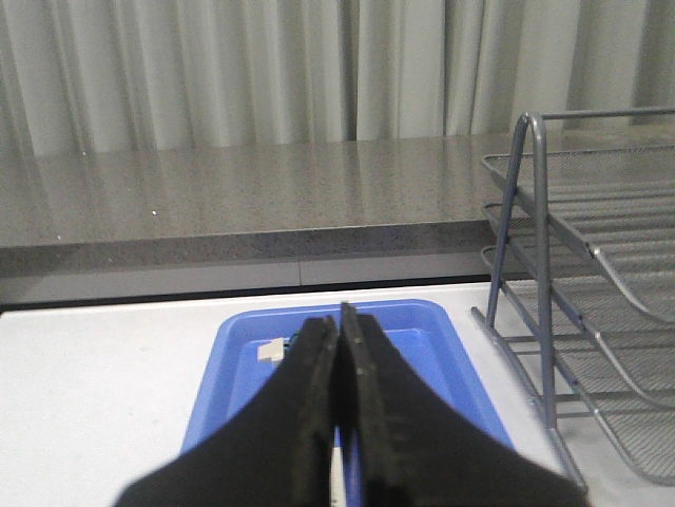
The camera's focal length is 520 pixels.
I'd like the distance from the camera to the rack at pixel x=538, y=264. Give it in centimeters. Tell me briefly. Depth: 42.5 centimetres.
I'd like the distance from the camera to the blue tray at pixel x=232, y=364. Give it in centimeters. Tell me briefly. Depth: 55.5 centimetres.
I'd like the distance from the camera to the point at x=497, y=248. Give it in centimeters. Tell me briefly. Depth: 53.7 centimetres.
I'd like the distance from the camera to the point at x=562, y=24. Give it in centimeters. Tell me briefly. Depth: 115.3 centimetres.
I'd like the distance from the camera to the point at x=487, y=373. Give it in centimeters. Tell me briefly. Depth: 54.0 centimetres.
